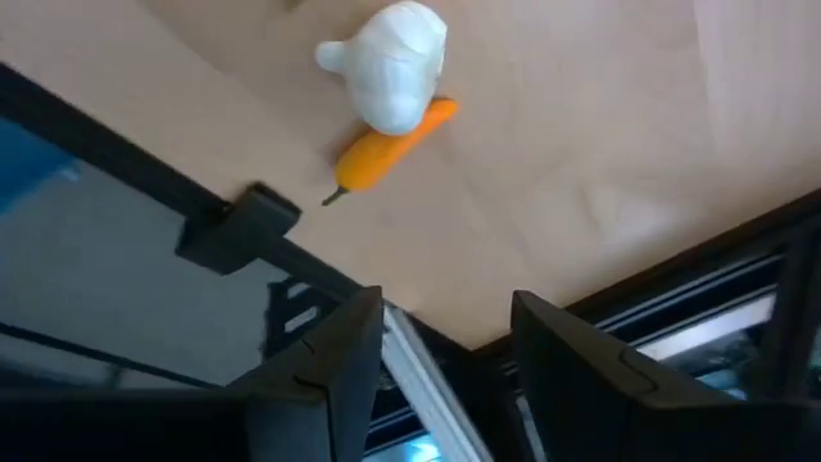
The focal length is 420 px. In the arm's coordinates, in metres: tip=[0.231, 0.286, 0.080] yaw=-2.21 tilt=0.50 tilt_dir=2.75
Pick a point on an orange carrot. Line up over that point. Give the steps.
Orange carrot: at (385, 152)
Spot straight below the gripper: (416, 143)
Offset right in the image ≈ -0.011 m
Offset up in the image ≈ -0.002 m
Image right, in the arm's axes = (cos(yaw), sin(yaw)) = (cos(-2.21), sin(-2.21)) = (-0.597, -0.803)
Image up, in the arm's axes = (-sin(yaw), cos(yaw)) = (0.803, -0.597)
Move = offset right × image right + offset up × image up = -0.011 × (-0.597, -0.803) + (-0.002) × (0.803, -0.597) = (0.005, 0.010) m
Goal = tip + move = (0.231, 0.286) + (0.005, 0.010) = (0.236, 0.296) m
Distance to move = √(0.005² + 0.010²) = 0.011 m
Lined up already (within 0.02 m)? 0.011 < 0.02, so yes
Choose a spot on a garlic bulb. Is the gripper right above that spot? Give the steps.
Garlic bulb: at (389, 58)
Spot straight below the gripper: (416, 143)
Offset right in the image ≈ -0.009 m
Offset up in the image ≈ 0.039 m
Image right, in the arm's axes = (cos(yaw), sin(yaw)) = (cos(-2.21), sin(-2.21)) = (-0.597, -0.803)
Image up, in the arm's axes = (-sin(yaw), cos(yaw)) = (0.803, -0.597)
Move = offset right × image right + offset up × image up = -0.009 × (-0.597, -0.803) + 0.039 × (0.803, -0.597) = (0.037, -0.016) m
Goal = tip + move = (0.231, 0.286) + (0.037, -0.016) = (0.268, 0.270) m
Distance to move = √(0.037² + (-0.016)²) = 0.040 m
Lined up (within 0.02 m)? 0.040 ≥ 0.02, so no
